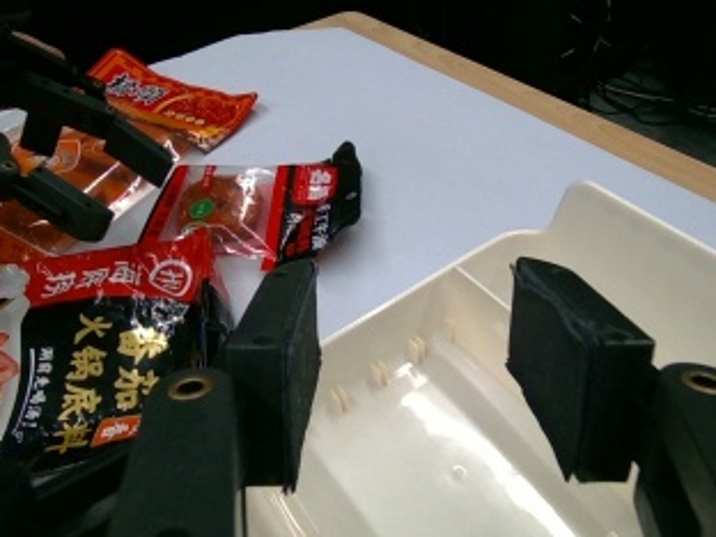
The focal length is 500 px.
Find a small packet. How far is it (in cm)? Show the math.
Position in the image: (274, 209)
Edge pixels: (146, 228), (360, 198)
Span in pixels = √((360 - 146)² + (228 - 198)²) = 216 px
Actual span ≈ 15.1 cm
Depth = focal length × actual span / span in pixels = 500 × 15.1 / 216 = 35.0 cm
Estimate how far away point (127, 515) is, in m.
0.047
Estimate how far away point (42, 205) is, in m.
0.236
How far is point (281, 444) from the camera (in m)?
0.072
